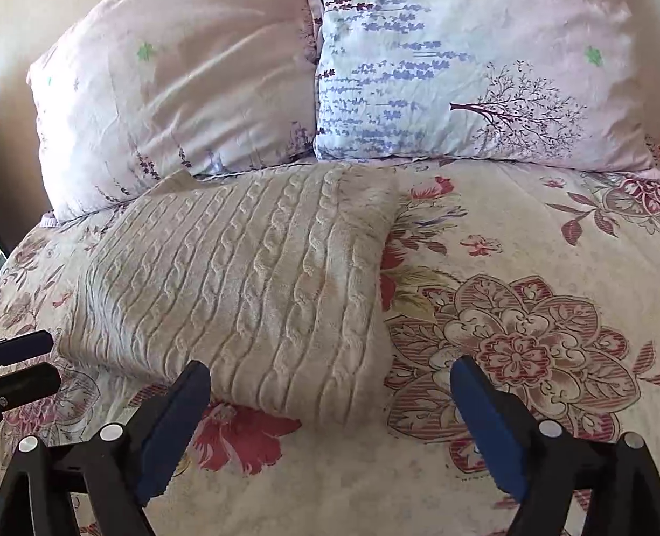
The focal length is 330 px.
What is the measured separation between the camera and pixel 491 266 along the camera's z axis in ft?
0.683

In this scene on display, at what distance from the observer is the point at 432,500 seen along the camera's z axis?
111mm

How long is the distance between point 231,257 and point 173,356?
0.224ft

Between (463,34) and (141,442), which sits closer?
(141,442)

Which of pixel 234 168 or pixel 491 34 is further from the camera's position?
pixel 234 168

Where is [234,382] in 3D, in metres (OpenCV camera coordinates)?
(-0.042, 0.051, 0.137)

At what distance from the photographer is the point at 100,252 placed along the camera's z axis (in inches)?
8.73

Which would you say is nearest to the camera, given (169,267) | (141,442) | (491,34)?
(141,442)

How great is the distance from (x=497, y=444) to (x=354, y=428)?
0.086m

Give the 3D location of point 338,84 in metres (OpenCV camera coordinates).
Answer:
(0.009, -0.193, 0.311)

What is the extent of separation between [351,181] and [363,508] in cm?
20.9

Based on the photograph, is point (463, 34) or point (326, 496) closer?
point (326, 496)

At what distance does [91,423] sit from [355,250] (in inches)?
8.07

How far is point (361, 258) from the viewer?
0.546ft

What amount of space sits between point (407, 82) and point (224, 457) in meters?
0.336

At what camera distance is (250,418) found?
0.159 metres

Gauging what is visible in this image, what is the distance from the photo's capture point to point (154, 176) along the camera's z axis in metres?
0.391

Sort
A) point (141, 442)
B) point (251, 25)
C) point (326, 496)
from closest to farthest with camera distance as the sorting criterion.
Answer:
point (141, 442), point (326, 496), point (251, 25)

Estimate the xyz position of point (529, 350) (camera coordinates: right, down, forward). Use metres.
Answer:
(0.109, 0.045, 0.154)

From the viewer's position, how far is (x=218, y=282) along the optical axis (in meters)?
0.180

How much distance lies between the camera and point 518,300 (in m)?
0.182

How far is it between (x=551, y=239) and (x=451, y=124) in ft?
0.487

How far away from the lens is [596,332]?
5.79 inches
